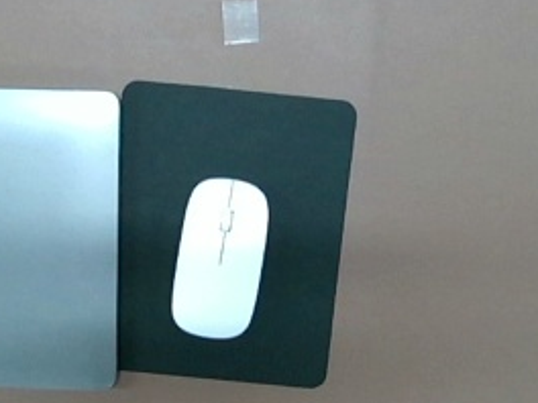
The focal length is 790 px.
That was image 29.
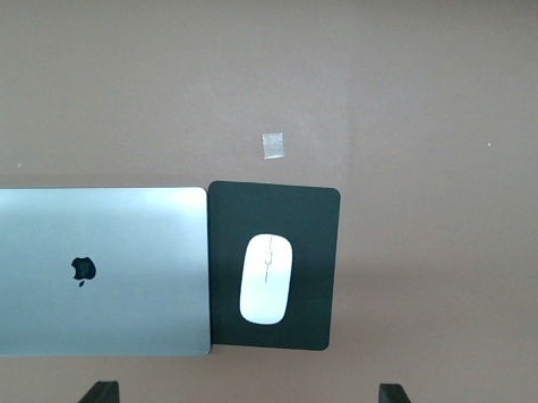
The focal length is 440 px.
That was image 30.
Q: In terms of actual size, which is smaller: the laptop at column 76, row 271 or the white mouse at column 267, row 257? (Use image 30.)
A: The white mouse
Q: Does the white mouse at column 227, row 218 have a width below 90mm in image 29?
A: Yes
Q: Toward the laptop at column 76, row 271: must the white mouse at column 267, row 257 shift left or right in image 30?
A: Left
